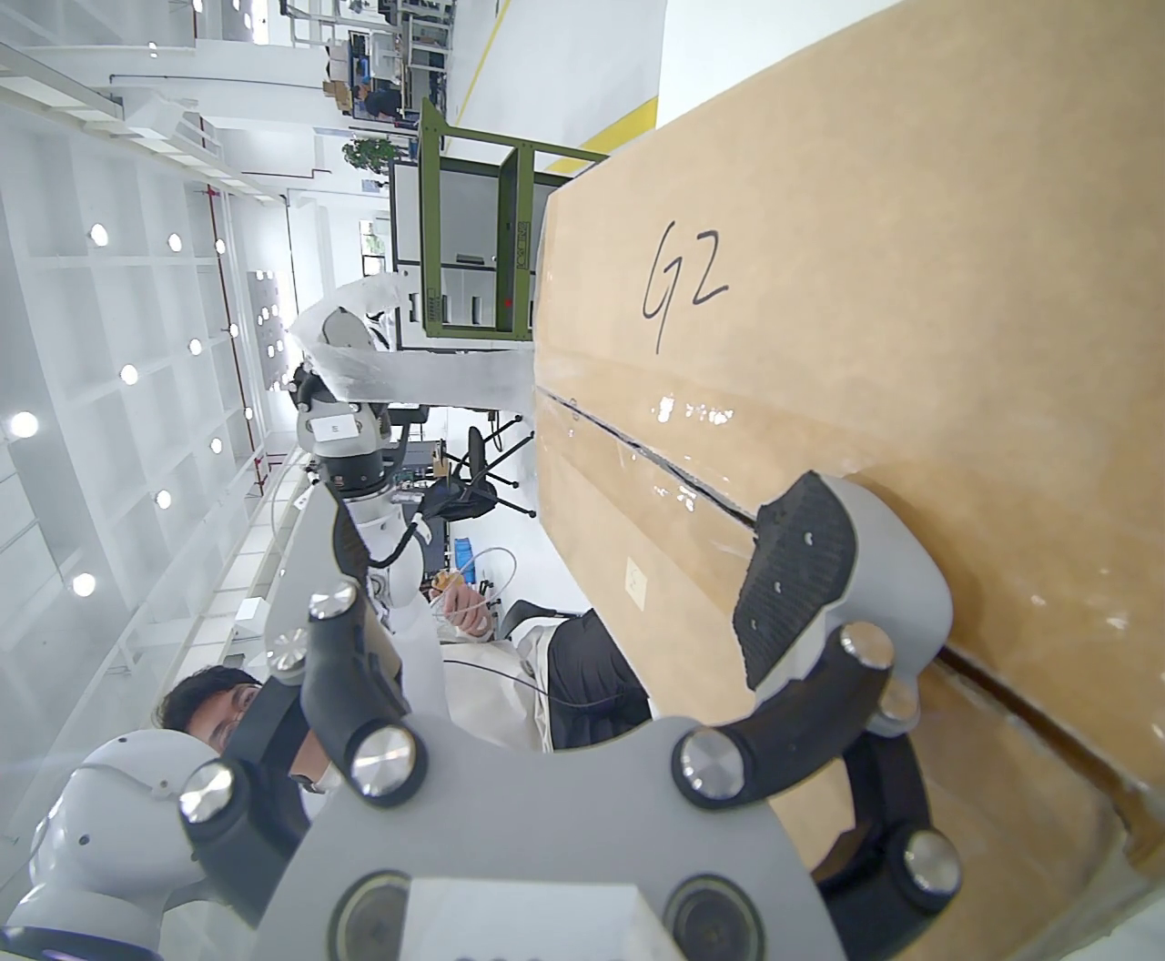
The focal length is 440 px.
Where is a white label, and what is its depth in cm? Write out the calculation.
Position in the image: (329, 429)
Edge pixels: (311, 431), (356, 424)
Size in pixels = sqrt((356 - 311)**2 + (431 - 424)**2) = 46 px
Actual size ~ 3.7 cm
Distance from the camera = focal length * actual size / size in pixels = 440 * 3.7 / 46 = 35.4 cm
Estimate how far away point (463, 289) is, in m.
1.821
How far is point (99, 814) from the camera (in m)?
0.252
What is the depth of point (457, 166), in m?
1.584
